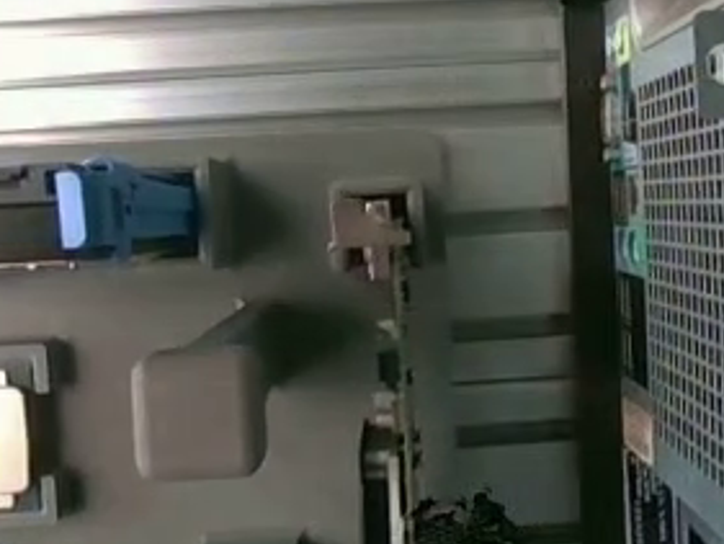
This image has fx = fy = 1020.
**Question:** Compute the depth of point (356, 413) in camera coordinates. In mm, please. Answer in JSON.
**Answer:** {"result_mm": 378}

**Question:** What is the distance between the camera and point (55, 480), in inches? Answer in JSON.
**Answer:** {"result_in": 14}

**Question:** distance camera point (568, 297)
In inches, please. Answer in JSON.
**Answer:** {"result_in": 15}

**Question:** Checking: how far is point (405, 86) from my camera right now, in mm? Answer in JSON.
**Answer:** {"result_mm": 375}

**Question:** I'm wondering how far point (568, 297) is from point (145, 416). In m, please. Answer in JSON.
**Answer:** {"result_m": 0.19}

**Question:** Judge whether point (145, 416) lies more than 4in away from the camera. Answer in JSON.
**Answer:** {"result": true}

